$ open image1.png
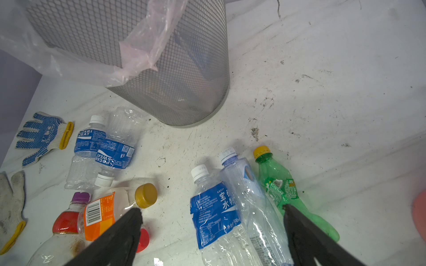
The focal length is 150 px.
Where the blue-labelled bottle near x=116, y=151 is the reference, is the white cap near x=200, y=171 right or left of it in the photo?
right
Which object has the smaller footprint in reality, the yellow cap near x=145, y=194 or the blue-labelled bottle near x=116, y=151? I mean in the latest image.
the yellow cap
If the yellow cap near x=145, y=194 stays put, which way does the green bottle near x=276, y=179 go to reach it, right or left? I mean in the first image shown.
left
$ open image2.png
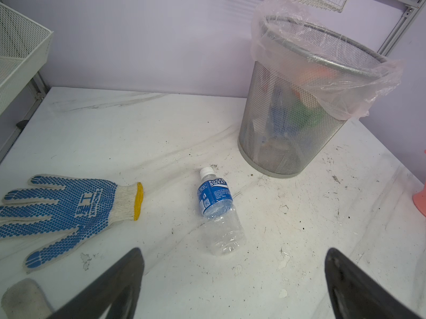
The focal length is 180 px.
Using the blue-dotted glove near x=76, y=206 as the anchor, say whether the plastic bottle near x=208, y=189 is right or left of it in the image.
right
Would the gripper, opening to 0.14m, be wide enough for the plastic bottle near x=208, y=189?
yes
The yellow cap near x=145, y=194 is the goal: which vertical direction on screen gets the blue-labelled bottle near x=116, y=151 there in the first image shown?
down
